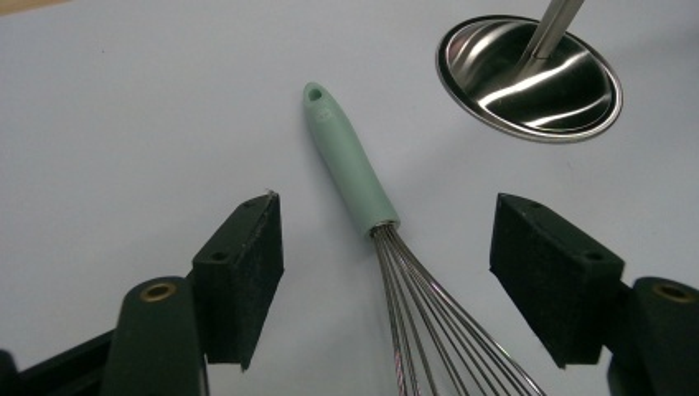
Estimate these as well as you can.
If the whisk is handed over to where the mint-green handle sits, which way does it travel in the image, left or right?
Left.
For an observer opposite the camera and looking at it, does the mint-green handle appear to the left of the whisk?
No.
Ranked by vertical place in the image, with rank 1 nearest the top edge, which of the whisk or the mint-green handle has the lower-numbered rank?
The mint-green handle.
